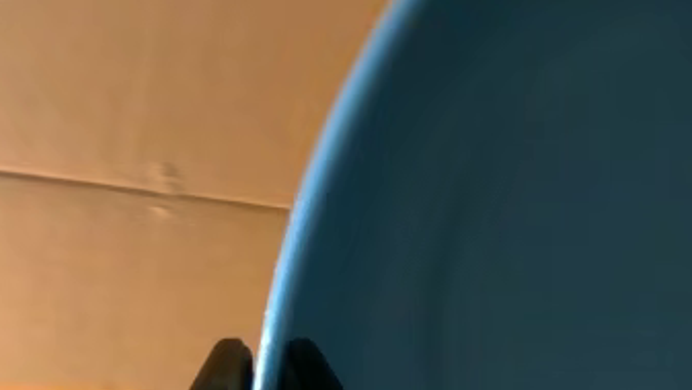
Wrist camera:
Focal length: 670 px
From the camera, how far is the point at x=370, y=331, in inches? 4.7 inches.
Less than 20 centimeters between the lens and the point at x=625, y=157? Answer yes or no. Yes.
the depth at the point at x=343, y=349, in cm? 11.9 centimeters.
